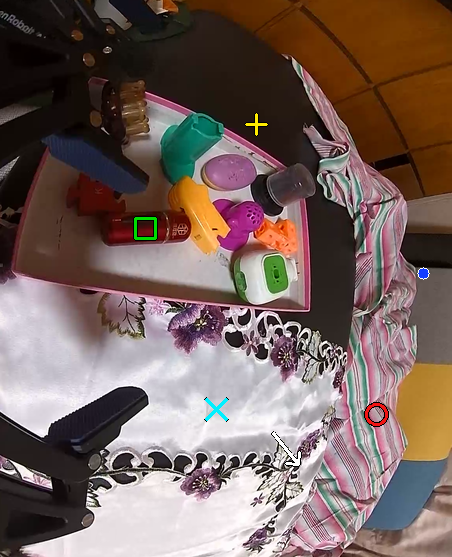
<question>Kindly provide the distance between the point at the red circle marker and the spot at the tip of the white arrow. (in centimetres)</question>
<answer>37.2 cm</answer>
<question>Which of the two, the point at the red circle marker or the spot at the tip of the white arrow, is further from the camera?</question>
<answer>the point at the red circle marker</answer>
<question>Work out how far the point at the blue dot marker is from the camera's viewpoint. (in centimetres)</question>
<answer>72.0 cm</answer>
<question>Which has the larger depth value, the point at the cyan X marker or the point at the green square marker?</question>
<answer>the point at the cyan X marker</answer>
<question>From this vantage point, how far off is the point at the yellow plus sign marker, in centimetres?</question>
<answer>31.1 cm</answer>
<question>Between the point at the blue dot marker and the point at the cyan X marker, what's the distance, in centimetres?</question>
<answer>95.5 cm</answer>
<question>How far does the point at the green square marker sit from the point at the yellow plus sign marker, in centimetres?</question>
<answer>26.6 cm</answer>
